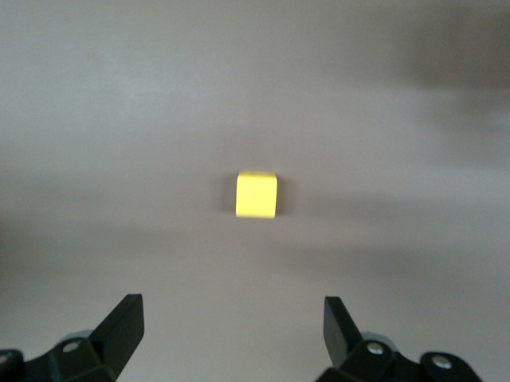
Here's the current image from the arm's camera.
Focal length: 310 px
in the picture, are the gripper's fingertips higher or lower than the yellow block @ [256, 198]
Lower.

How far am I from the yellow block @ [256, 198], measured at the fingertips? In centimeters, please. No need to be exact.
Approximately 23 centimeters.

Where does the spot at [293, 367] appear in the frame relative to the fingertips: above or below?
Below.

